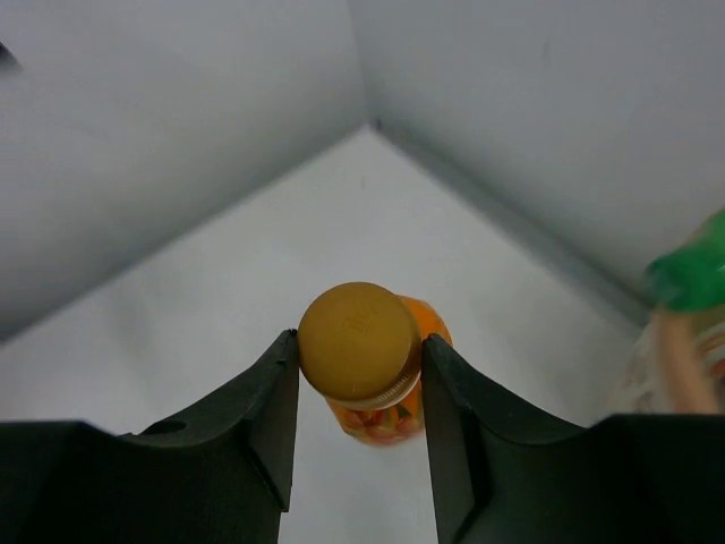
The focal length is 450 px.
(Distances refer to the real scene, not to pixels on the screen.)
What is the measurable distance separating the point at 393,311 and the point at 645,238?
434 millimetres

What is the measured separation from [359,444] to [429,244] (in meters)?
0.280

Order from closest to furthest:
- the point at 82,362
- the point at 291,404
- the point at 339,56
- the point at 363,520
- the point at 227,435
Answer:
the point at 227,435, the point at 291,404, the point at 363,520, the point at 82,362, the point at 339,56

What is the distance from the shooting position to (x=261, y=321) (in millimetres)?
583

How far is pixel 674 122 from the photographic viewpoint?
0.380 metres

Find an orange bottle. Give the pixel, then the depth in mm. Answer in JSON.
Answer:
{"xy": [373, 422], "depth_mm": 224}

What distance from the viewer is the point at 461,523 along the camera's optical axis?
8.8 centimetres

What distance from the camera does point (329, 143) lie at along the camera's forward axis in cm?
85.4

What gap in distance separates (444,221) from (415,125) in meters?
0.195

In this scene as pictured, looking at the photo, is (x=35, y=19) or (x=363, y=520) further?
(x=35, y=19)

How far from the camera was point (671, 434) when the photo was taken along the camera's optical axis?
3.4 centimetres

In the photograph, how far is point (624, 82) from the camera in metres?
0.396

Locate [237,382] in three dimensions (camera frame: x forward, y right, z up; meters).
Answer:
(0.100, -0.030, -0.024)

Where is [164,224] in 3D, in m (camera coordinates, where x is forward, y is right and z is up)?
(0.761, -0.353, 0.090)

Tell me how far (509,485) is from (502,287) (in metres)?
0.517

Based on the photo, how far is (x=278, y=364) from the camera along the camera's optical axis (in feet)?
0.370

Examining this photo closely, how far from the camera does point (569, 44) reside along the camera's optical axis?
0.423m

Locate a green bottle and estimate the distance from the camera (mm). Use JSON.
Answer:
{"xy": [693, 272], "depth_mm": 250}

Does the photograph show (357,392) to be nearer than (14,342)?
Yes
